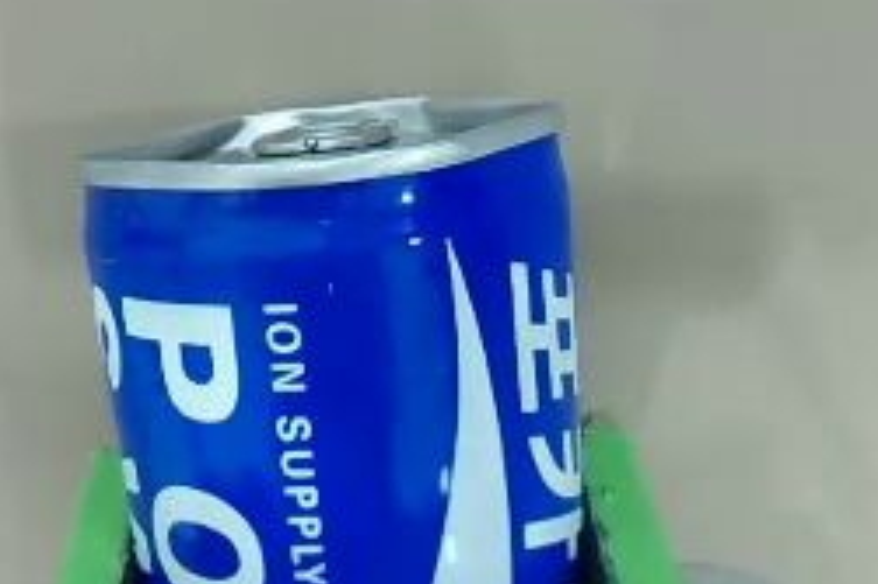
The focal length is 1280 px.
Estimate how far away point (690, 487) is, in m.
0.17
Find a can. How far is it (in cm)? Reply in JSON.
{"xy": [330, 281], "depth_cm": 10.4}
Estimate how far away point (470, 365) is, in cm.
10.7
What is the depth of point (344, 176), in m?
0.10
